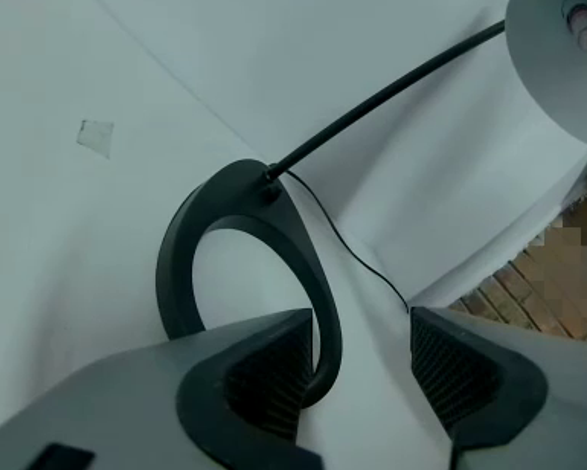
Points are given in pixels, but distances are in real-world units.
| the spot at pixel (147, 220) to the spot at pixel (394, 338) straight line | 32 cm |
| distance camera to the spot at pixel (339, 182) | 35 cm |
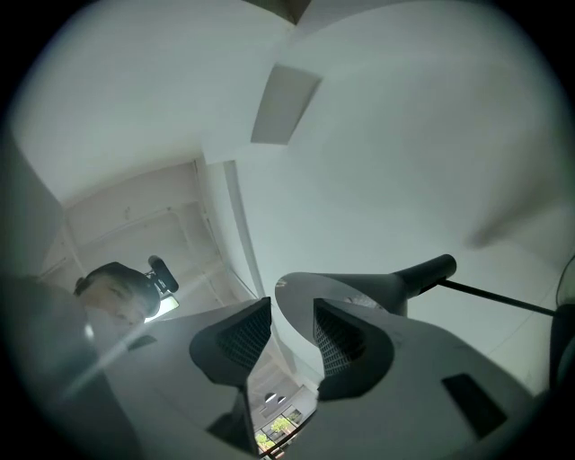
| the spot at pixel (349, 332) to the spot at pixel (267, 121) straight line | 40 cm |
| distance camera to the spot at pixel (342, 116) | 25 cm |
